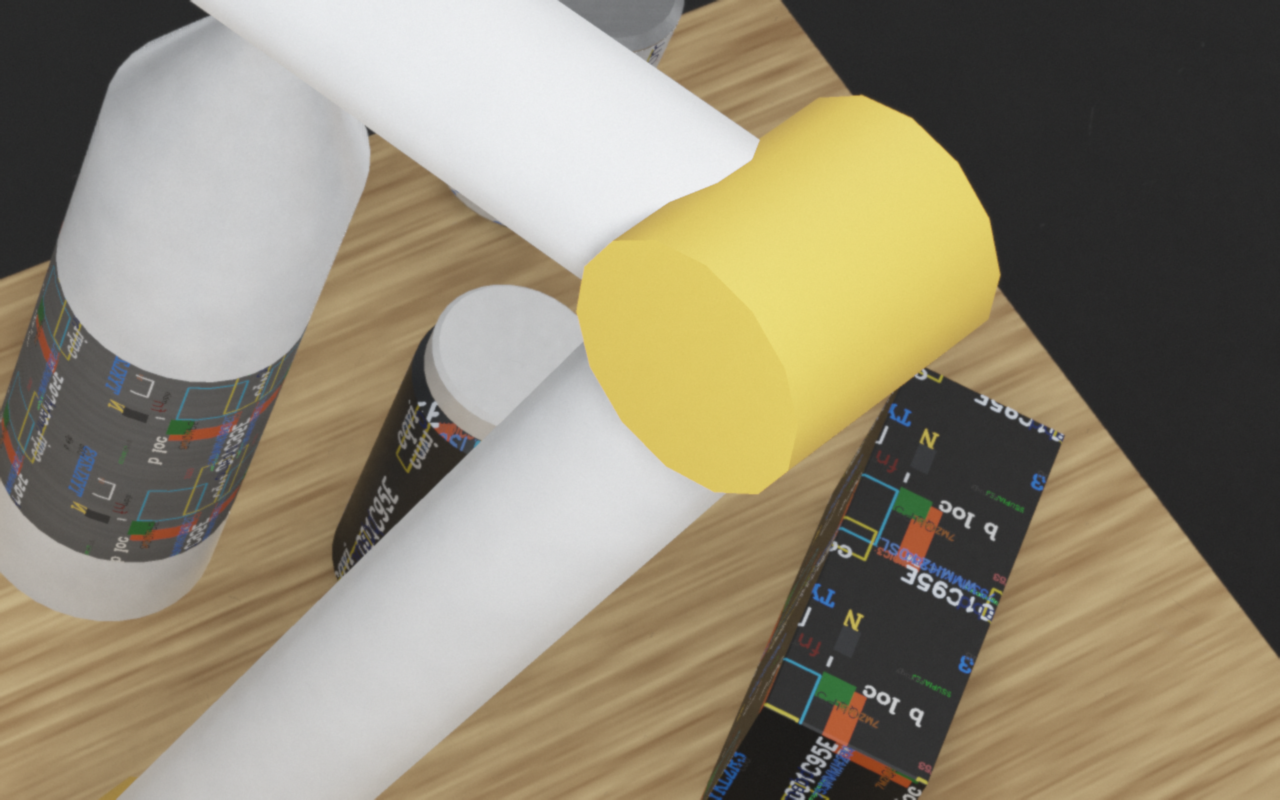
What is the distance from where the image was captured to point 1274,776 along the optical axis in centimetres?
188.1

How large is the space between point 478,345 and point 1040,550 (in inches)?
11.82

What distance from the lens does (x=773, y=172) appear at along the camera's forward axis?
1114 mm

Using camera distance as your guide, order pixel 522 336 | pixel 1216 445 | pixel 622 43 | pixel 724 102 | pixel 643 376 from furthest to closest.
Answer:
pixel 1216 445 > pixel 724 102 > pixel 622 43 > pixel 522 336 > pixel 643 376

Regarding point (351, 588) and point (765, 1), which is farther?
point (765, 1)

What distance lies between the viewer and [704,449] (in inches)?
44.18

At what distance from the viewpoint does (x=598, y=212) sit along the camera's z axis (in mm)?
1124

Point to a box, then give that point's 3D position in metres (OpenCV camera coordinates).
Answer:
[890,602], at (0.088, 0.071, 1.756)

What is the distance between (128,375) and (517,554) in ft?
1.508

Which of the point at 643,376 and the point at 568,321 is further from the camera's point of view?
the point at 568,321

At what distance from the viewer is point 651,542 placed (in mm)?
1200

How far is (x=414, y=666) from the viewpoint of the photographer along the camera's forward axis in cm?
127.5

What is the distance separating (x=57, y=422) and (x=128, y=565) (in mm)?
74

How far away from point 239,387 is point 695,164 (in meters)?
0.562

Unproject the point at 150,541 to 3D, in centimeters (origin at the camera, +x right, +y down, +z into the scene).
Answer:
(-16.9, 4.9, 173.1)

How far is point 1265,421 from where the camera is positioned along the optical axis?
318.5 centimetres

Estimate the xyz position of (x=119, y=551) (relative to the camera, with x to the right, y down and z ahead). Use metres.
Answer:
(-0.180, 0.052, 1.734)

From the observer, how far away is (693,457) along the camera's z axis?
1.127 metres
